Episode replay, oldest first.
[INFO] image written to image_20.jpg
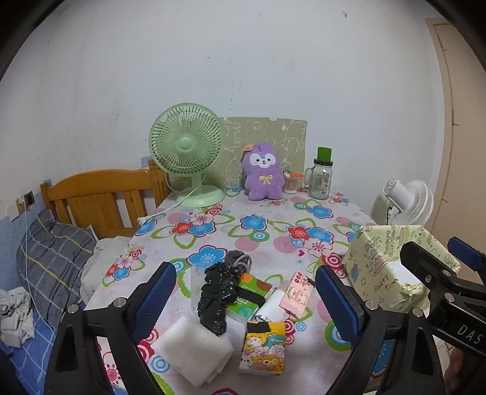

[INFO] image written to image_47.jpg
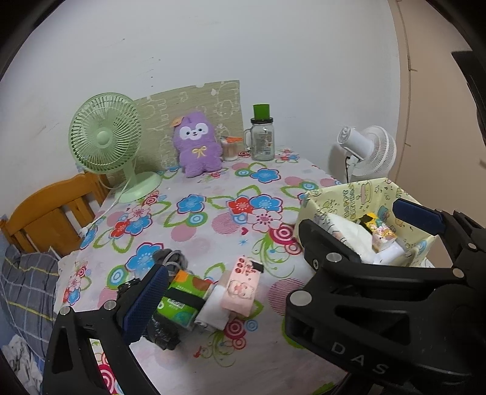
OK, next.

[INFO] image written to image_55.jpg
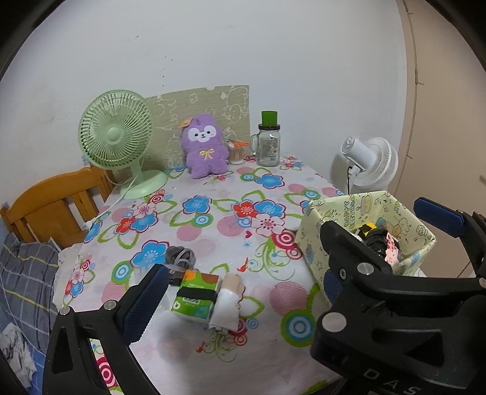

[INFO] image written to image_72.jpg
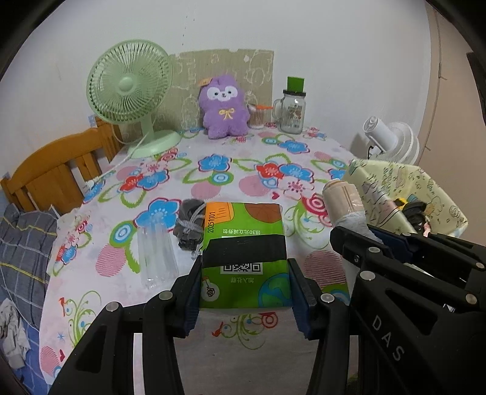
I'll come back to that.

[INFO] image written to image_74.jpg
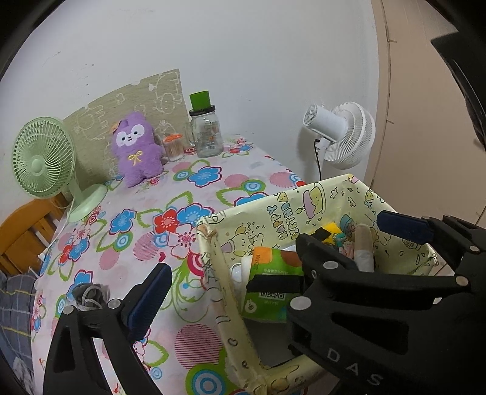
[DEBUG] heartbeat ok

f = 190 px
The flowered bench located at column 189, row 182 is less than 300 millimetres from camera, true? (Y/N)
N
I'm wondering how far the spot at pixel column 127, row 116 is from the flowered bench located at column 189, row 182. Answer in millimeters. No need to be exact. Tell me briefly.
Roughly 330 millimetres in a straight line.
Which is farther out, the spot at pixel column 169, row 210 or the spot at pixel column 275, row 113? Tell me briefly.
the spot at pixel column 275, row 113
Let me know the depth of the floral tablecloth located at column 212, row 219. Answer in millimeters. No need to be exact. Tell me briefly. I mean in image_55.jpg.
Approximately 406 millimetres.
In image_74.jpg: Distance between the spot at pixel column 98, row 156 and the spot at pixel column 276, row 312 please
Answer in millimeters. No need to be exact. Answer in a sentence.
They're about 676 millimetres apart.
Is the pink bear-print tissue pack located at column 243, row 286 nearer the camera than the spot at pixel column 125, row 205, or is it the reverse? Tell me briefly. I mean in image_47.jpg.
the pink bear-print tissue pack located at column 243, row 286
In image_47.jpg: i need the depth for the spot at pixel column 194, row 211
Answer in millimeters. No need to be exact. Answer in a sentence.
The camera is 413 millimetres from the spot at pixel column 194, row 211.
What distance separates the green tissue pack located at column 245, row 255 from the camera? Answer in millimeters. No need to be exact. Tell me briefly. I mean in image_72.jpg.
Looks like 105 millimetres.
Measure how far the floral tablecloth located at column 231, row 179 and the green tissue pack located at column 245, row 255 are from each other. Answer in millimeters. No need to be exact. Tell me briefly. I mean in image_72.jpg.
Around 260 millimetres, point to point.
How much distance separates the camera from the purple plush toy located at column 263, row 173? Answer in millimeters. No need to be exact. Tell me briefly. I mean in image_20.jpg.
624 millimetres, roughly.
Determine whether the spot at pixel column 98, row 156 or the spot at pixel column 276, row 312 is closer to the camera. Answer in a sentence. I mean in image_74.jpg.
The spot at pixel column 276, row 312 is nearer.
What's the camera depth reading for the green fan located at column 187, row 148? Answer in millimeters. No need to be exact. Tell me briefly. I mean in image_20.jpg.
About 468 millimetres from the camera.
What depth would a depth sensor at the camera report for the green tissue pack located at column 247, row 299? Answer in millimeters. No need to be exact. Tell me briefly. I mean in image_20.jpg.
Looks like 250 millimetres.
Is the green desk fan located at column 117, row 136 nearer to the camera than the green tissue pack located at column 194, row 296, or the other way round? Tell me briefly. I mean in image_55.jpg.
The green tissue pack, by the look of it.
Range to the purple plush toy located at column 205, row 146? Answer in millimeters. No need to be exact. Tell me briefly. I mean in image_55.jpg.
Estimated at 546 millimetres.
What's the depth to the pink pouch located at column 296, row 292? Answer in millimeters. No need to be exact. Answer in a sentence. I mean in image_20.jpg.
I'd estimate 267 millimetres.
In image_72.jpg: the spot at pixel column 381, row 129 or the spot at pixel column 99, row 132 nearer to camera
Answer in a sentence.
That's the spot at pixel column 99, row 132.
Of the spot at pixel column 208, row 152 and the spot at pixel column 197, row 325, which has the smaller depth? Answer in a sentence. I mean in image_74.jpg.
I'd say the spot at pixel column 197, row 325.
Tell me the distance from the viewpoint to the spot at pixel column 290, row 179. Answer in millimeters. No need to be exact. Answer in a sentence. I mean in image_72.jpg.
The camera is 352 millimetres from the spot at pixel column 290, row 179.
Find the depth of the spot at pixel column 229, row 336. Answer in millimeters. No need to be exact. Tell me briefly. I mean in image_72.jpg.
About 155 millimetres.
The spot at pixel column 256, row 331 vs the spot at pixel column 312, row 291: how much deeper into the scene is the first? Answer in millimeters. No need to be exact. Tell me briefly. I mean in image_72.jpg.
79 millimetres, approximately.
